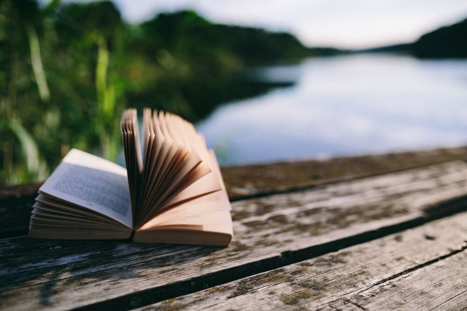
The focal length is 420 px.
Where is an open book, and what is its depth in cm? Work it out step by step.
Position in the image: (139, 190)
Edge pixels: (34, 204), (221, 179)
Size in pixels = √((221 - 34)² + (204 - 179)²) = 189 px
Real size ≈ 19.9 cm
Depth = focal length · real size / size in pixels = 420 · 19.9 / 189 = 44.2 cm
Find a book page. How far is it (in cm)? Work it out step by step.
Position in the image: (92, 185)
Edge pixels: (55, 168), (130, 203)
Size in pixels = √((130 - 55)² + (203 - 168)²) = 83 px
Real size ≈ 9.5 cm
Depth = focal length · real size / size in pixels = 420 · 9.5 / 83 = 48.1 cm
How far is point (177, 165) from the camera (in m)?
0.428
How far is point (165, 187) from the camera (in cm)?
42.9
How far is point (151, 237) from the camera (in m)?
0.449
